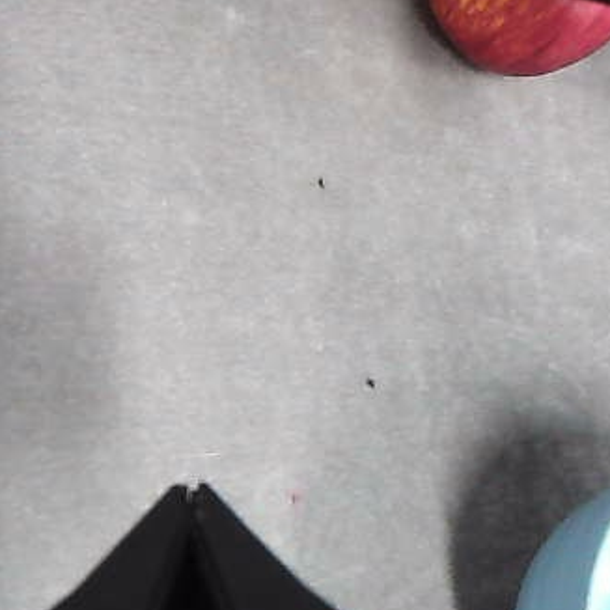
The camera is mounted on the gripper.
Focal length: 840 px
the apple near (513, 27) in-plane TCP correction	116 millimeters right and 70 millimeters up
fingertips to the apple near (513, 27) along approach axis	209 millimeters
